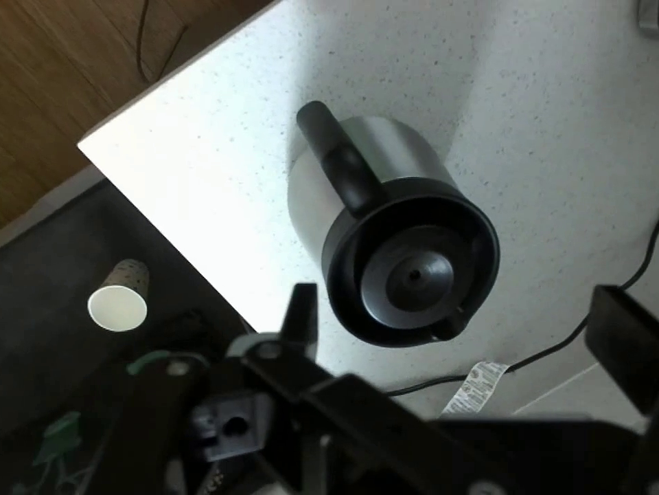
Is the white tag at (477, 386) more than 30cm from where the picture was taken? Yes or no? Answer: yes
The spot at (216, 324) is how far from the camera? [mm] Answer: The camera is 1003mm from the spot at (216, 324).
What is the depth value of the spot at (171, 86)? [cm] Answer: I'd estimate 44cm.
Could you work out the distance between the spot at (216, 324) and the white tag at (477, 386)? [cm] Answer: approx 55cm
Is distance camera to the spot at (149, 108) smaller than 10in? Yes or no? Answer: no
